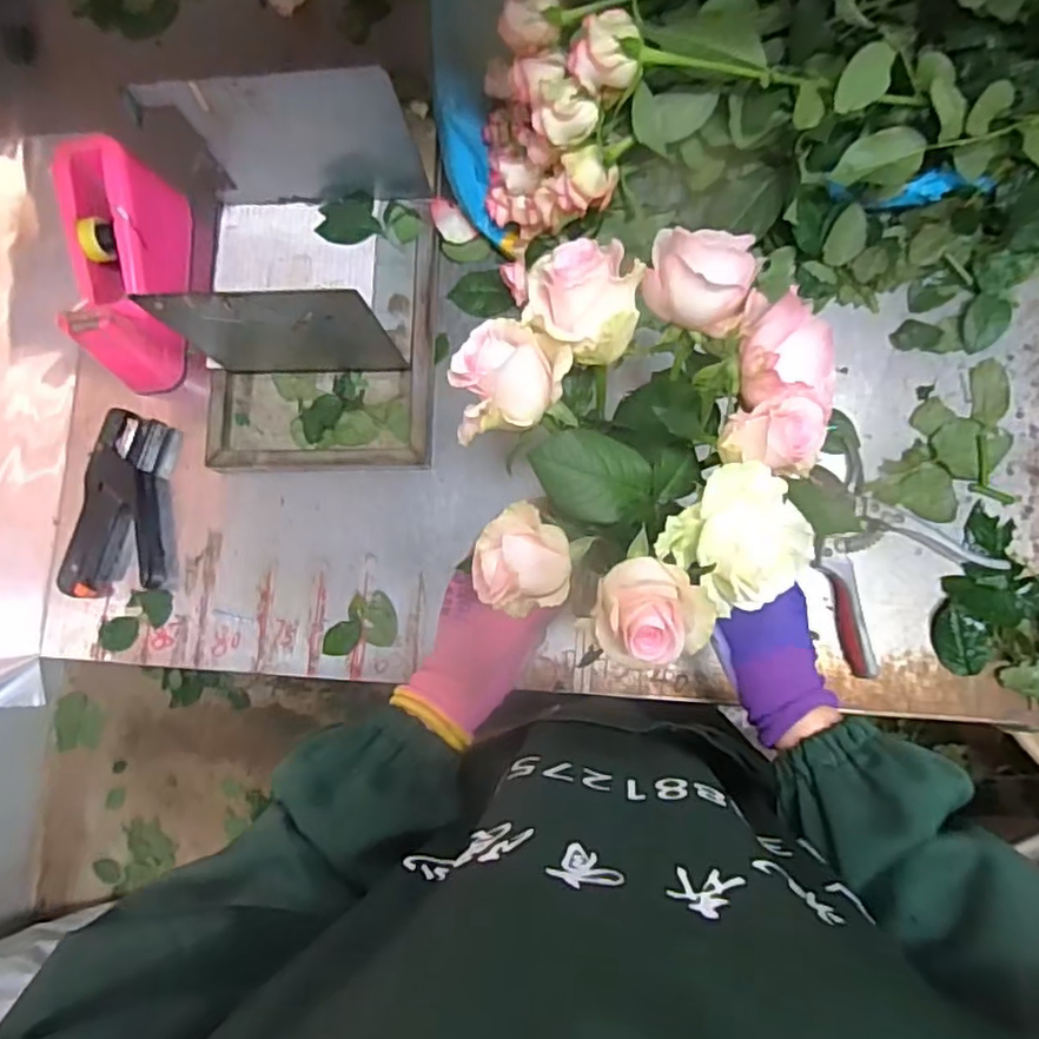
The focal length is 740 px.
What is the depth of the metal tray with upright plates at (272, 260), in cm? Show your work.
Edges: (283, 73), (283, 468)
Physical size ~ 33.7 cm
Size in the image = 468 - 73 = 395 px
Depth = focal length * physical size / size in the image = 740 * 33.7 / 395 = 63.1 cm
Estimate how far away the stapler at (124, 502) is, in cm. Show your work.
Edges: (153, 418), (104, 597)
Physical size ~ 17.2 cm
Size in the image = sqrt((153 - 104)**2 + (597 - 418)**2) = 186 px
Depth = focal length * physical size / size in the image = 740 * 17.2 / 186 = 68.4 cm
